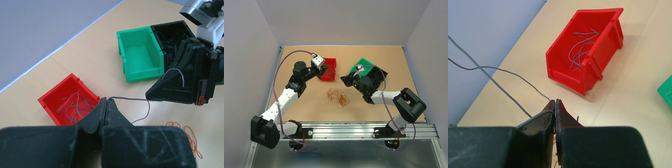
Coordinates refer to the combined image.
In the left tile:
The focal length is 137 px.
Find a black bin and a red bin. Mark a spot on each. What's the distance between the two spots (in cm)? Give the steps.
Black bin: at (172, 33), depth: about 49.9 cm
Red bin: at (52, 104), depth: about 40.5 cm
Gap in the image plane: about 46.8 cm
Depth gap = 49.9 - 40.5 = 9.4 cm
Straight-line distance = sqrt(gap in the image plane^2 + depth gap^2) = sqrt(46.8^2 + 9.4^2) = 47.7 cm
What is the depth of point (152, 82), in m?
0.449
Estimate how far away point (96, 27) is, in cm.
62.9
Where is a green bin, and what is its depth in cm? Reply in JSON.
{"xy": [140, 54], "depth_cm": 51.2}
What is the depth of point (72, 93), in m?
0.441
